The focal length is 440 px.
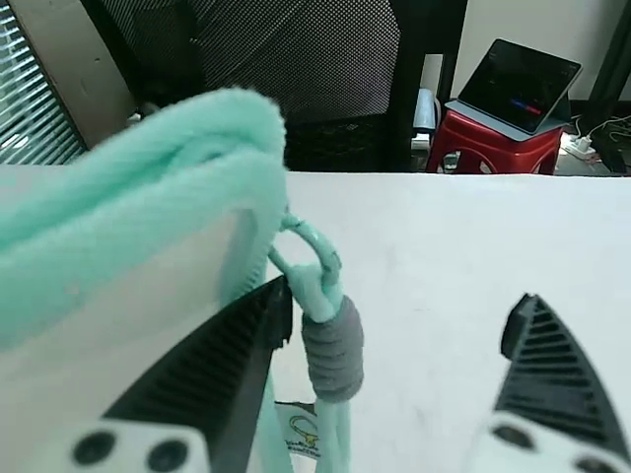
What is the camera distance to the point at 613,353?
28.0 centimetres

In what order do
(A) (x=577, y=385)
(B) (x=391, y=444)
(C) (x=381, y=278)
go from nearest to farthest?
(A) (x=577, y=385), (B) (x=391, y=444), (C) (x=381, y=278)

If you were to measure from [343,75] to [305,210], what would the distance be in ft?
0.84

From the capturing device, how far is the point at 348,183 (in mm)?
427

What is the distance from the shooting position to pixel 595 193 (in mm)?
412

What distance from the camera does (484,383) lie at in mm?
262

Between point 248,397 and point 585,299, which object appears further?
point 585,299

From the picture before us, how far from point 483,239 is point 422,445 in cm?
18.4

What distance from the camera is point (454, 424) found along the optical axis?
243 millimetres

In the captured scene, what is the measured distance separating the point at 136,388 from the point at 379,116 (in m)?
0.57

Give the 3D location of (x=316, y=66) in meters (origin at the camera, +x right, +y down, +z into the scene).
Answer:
(-0.009, -0.218, 0.569)

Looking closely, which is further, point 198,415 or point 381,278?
point 381,278

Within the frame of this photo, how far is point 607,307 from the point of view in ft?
1.01

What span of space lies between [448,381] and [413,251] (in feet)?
0.38

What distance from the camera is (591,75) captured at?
1.83m

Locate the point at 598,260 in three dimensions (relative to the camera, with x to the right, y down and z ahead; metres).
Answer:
(0.212, 0.018, 0.344)

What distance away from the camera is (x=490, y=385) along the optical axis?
261 mm

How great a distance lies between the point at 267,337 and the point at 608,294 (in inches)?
11.71

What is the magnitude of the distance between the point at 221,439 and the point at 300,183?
0.36 meters

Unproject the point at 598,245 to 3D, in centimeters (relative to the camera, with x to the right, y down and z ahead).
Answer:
(22.0, 0.7, 35.7)

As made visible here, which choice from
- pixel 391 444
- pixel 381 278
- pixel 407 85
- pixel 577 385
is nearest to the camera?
pixel 577 385

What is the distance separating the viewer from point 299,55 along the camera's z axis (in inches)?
21.78

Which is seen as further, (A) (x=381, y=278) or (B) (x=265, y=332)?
(A) (x=381, y=278)
